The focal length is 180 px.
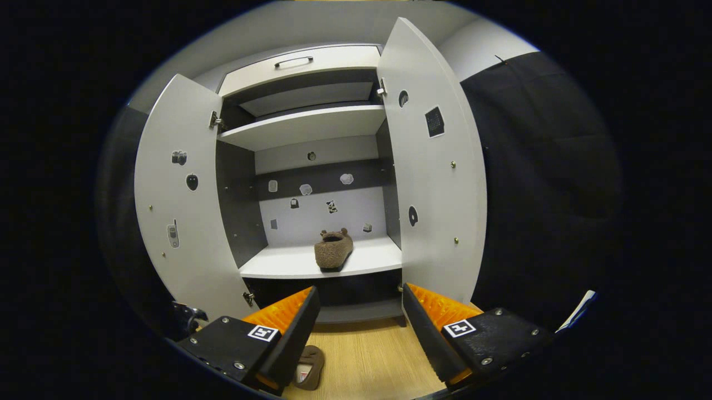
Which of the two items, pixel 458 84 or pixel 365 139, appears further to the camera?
pixel 365 139

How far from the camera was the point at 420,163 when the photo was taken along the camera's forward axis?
26.2cm

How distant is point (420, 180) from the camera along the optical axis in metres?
0.272

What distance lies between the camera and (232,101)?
1.274 feet

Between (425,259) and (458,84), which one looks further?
(425,259)

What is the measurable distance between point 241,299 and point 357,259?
14.42 inches

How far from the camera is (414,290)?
12.6cm

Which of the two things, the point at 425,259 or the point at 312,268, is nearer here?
the point at 425,259

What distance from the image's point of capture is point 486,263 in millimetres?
780

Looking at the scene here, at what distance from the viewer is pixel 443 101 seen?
6.17 inches

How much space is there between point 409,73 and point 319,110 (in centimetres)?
26.8

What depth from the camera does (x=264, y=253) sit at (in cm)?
56.0

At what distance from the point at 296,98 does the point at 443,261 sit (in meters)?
0.694

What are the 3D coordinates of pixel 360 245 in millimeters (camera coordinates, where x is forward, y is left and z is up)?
(606, -12, -164)

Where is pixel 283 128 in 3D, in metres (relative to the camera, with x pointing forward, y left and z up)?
(0.448, 0.214, 0.256)

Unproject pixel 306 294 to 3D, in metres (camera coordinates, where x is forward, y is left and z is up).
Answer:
(0.130, 0.043, -0.087)

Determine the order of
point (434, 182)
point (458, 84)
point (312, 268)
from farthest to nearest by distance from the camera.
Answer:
point (312, 268)
point (434, 182)
point (458, 84)

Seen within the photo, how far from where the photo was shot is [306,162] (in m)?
0.652

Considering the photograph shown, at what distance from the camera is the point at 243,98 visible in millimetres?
402

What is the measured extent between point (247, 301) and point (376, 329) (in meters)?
0.429

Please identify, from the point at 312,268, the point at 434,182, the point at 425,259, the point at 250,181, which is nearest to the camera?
the point at 434,182

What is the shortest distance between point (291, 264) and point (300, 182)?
35.4 cm

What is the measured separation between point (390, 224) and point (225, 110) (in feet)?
2.367
